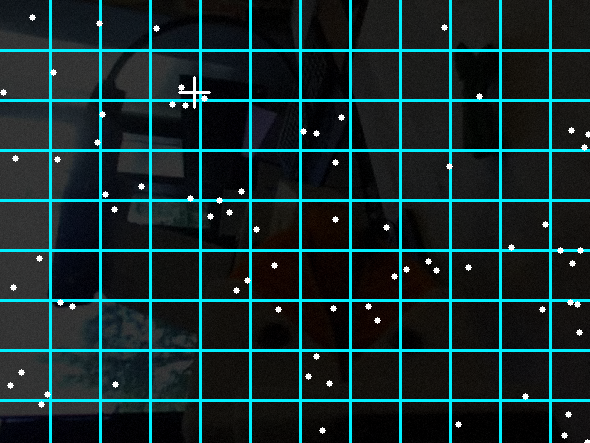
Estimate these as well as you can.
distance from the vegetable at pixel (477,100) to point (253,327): 28.7 cm
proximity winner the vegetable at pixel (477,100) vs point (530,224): point (530,224)
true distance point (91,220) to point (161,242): 4.5 cm
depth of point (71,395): 279.3 cm
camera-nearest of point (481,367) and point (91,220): point (481,367)
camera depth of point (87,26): 279.3 cm
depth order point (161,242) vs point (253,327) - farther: point (161,242)
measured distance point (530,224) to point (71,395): 307.5 cm
